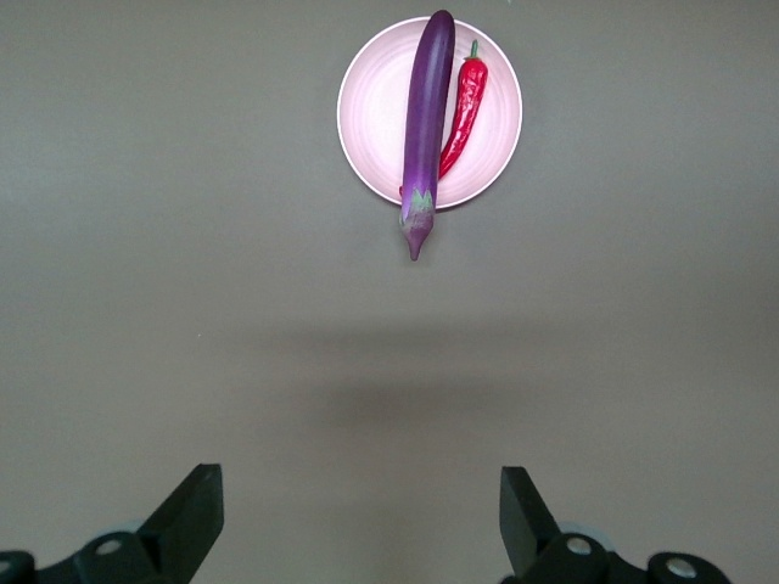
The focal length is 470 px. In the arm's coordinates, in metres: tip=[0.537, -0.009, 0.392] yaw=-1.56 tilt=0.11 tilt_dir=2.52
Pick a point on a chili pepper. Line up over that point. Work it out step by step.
Chili pepper: pixel (471, 79)
Going straight down, the gripper lands at: (407, 289)
Gap right in the image ≈ 0.070 m
Gap up in the image ≈ 0.224 m
Image right, in the arm's axes = (cos(yaw), sin(yaw)) = (cos(-1.56), sin(-1.56)) = (0.011, -1.000)
Image up, in the arm's axes = (-sin(yaw), cos(yaw)) = (1.000, 0.011)
Move = gap right × image right + gap up × image up = 0.070 × (0.011, -1.000) + 0.224 × (1.000, 0.011) = (0.225, -0.068) m
Goal = tip + move = (0.537, -0.009) + (0.225, -0.068) = (0.762, -0.077) m
Length of the move = √(0.225² + (-0.068)²) = 0.235 m
Lined up already (within 0.02 m)? 0.235 ≥ 0.02, so no
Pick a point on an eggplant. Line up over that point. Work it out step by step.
Eggplant: pixel (431, 72)
Going straight down, the gripper lands at: (407, 289)
Gap right in the image ≈ 0.028 m
Gap up in the image ≈ 0.224 m
Image right, in the arm's axes = (cos(yaw), sin(yaw)) = (cos(-1.56), sin(-1.56)) = (0.011, -1.000)
Image up, in the arm's axes = (-sin(yaw), cos(yaw)) = (1.000, 0.011)
Move = gap right × image right + gap up × image up = 0.028 × (0.011, -1.000) + 0.224 × (1.000, 0.011) = (0.224, -0.026) m
Goal = tip + move = (0.537, -0.009) + (0.224, -0.026) = (0.761, -0.035) m
Length of the move = √(0.224² + (-0.026)²) = 0.226 m
Lined up already (within 0.02 m)? 0.226 ≥ 0.02, so no
